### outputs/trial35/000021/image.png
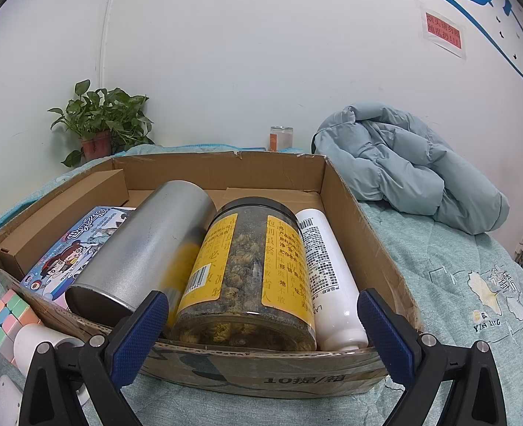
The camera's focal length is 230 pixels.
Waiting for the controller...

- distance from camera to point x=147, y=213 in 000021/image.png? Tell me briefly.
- Looking through the camera, point x=147, y=213 in 000021/image.png is about 17cm away.
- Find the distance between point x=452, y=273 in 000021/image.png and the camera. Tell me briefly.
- The distance between the lens and point x=452, y=273 in 000021/image.png is 21cm.
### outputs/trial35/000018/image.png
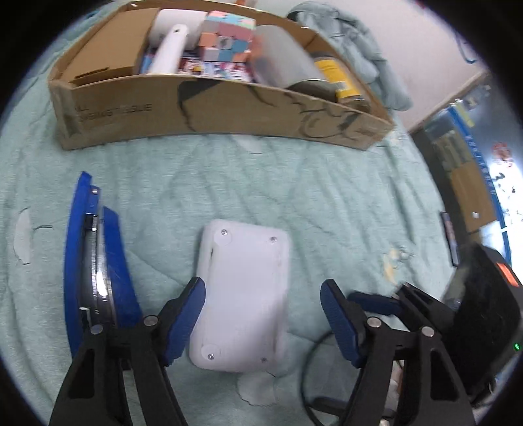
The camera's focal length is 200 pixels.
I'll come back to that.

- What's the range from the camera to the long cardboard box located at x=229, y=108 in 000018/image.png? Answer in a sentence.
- The depth of the long cardboard box located at x=229, y=108 in 000018/image.png is 15cm.
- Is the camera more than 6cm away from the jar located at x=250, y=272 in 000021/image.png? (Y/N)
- Y
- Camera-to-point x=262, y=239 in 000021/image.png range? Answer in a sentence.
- Seen from the camera, point x=262, y=239 in 000021/image.png lies at a depth of 13cm.
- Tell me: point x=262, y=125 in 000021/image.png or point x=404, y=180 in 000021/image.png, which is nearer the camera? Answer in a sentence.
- Of point x=262, y=125 in 000021/image.png and point x=404, y=180 in 000021/image.png, the shallower in depth is point x=404, y=180 in 000021/image.png.
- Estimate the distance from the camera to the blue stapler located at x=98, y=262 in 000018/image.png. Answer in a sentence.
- The blue stapler located at x=98, y=262 in 000018/image.png appears at a camera distance of 9cm.
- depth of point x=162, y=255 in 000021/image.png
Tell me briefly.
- Measured from the camera, point x=162, y=255 in 000021/image.png is 14cm away.
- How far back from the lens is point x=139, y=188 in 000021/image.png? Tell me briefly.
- The picture puts point x=139, y=188 in 000021/image.png at a depth of 42cm.
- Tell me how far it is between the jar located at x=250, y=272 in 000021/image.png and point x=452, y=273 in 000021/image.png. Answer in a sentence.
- The vector from the jar located at x=250, y=272 in 000021/image.png to point x=452, y=273 in 000021/image.png has a length of 28cm.
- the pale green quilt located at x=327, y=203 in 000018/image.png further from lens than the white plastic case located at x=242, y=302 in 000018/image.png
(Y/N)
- Y
